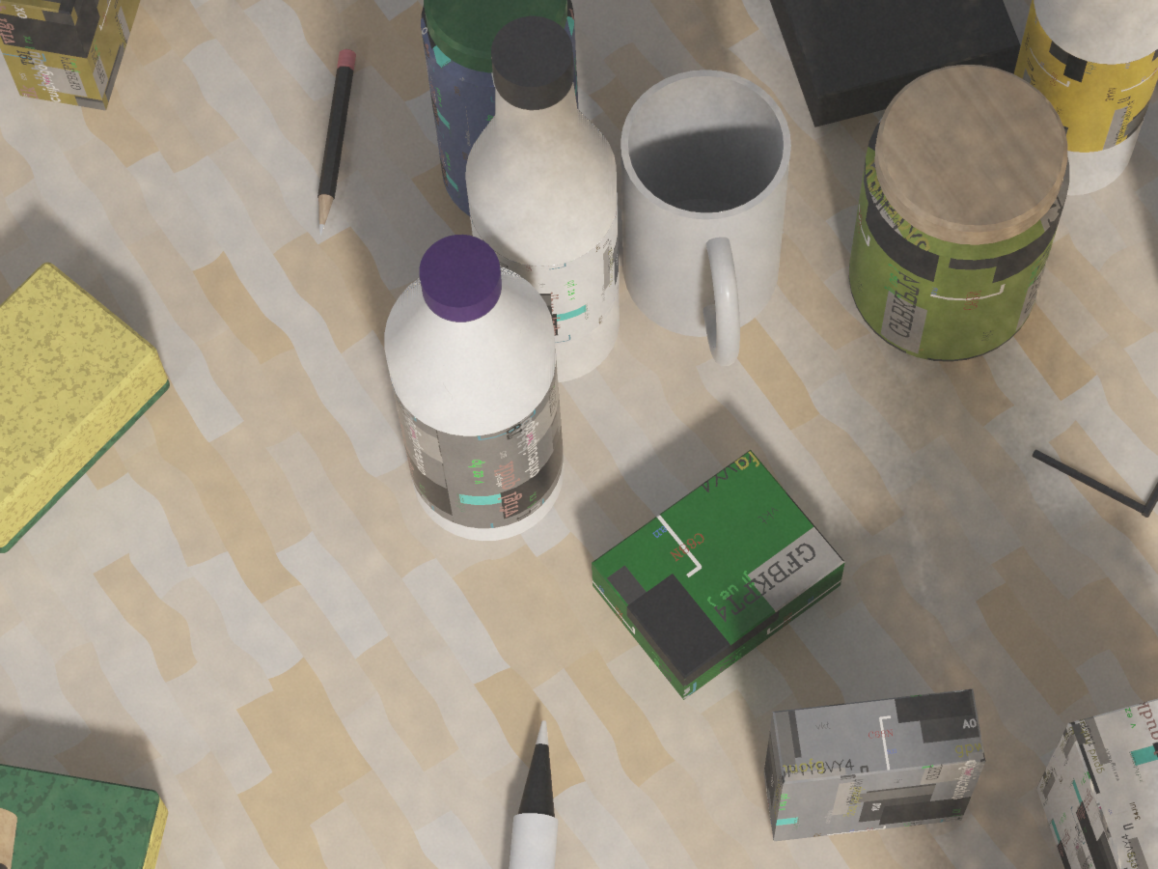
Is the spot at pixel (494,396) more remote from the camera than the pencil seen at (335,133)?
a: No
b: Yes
a
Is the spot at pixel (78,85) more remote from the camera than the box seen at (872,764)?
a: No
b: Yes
b
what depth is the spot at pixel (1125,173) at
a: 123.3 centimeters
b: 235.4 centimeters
a
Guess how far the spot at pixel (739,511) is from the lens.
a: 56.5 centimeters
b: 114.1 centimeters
b
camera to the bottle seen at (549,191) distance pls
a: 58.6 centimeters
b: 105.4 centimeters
b
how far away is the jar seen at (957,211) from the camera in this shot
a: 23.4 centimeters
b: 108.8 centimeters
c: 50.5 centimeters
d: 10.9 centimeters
b
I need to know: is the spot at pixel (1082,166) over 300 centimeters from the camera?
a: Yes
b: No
b
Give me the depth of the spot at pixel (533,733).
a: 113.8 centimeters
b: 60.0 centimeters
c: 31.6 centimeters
a
